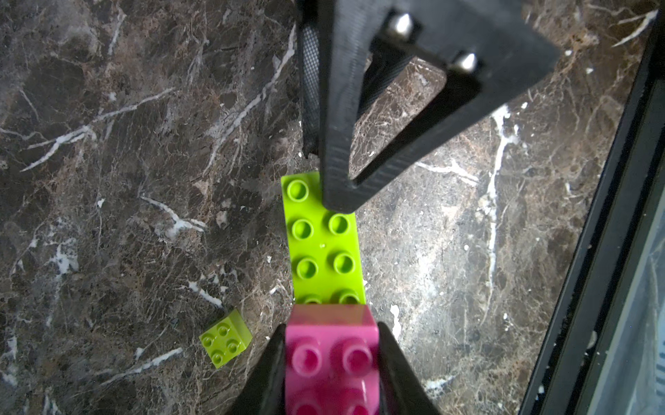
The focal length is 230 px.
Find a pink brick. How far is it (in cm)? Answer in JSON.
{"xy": [331, 385], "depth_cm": 7.0}
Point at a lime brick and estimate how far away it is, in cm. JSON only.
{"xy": [324, 251], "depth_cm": 10.2}
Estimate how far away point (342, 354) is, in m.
0.073
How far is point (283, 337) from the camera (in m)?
0.076
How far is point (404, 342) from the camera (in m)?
0.225
